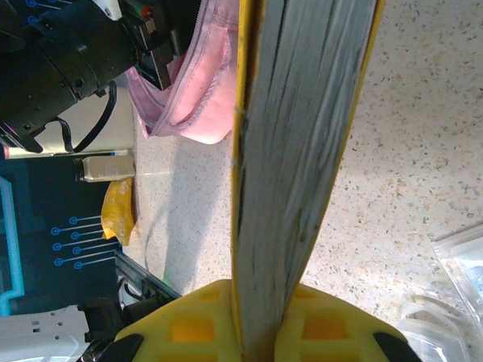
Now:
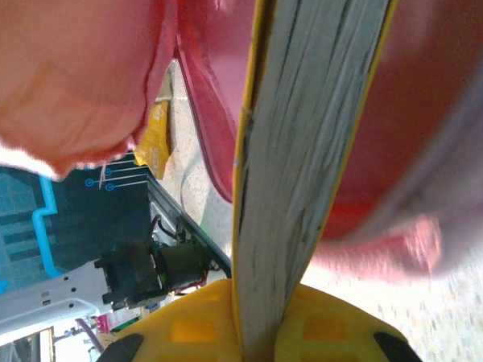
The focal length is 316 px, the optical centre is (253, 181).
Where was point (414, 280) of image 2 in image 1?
hidden
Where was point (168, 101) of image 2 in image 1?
[132, 178]
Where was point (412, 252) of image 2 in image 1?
hidden
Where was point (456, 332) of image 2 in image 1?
[327, 282]
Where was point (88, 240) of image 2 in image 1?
hidden
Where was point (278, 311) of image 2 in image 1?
on the gripper
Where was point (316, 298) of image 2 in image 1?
on the gripper
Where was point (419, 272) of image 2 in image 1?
hidden
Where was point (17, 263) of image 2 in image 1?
out of view
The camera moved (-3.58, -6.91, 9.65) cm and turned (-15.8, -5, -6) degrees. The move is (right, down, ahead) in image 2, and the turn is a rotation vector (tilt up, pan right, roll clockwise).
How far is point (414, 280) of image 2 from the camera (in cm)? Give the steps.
In image 1: hidden, so can't triangulate
Estimated depth ≈ 19.8 cm
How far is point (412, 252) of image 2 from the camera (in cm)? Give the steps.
In image 1: hidden, so can't triangulate
Estimated depth ≈ 19.5 cm
